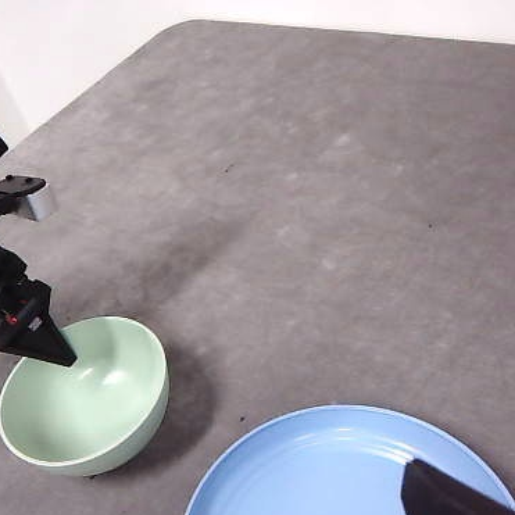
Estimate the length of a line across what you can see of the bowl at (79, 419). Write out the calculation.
Real size ≈ 13.4 cm
Edge pixels: (16, 453), (161, 346)
Apparent size = sqrt((161 - 16)^2 + (453 - 346)^2) = 180 px
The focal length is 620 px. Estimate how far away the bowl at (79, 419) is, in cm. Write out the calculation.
Depth = focal length * real size / apparent size = 620 * 13.4 / 180 = 46.2 cm
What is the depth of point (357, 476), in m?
0.410
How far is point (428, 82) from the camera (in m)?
0.678
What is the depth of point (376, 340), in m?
0.481
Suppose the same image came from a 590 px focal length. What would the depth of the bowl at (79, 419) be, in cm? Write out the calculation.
Depth = focal length * real size / apparent size = 590 * 13.4 / 180 = 43.9 cm
